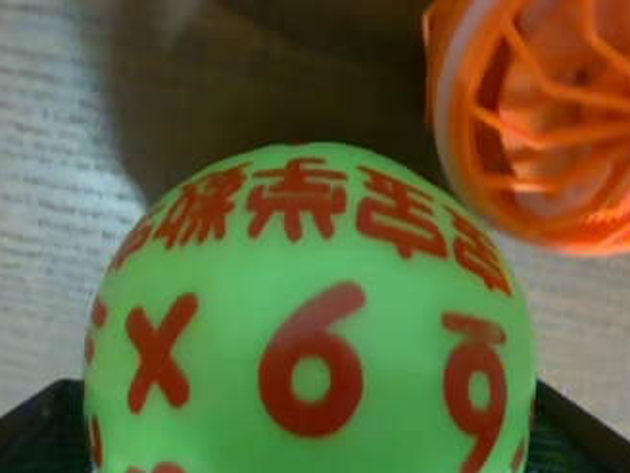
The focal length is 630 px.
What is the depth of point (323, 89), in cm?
10.5
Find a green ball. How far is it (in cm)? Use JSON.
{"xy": [312, 356], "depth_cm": 6.7}
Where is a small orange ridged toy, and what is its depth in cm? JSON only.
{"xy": [627, 31], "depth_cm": 7.7}
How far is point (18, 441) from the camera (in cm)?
7.6
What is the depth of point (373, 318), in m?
0.069
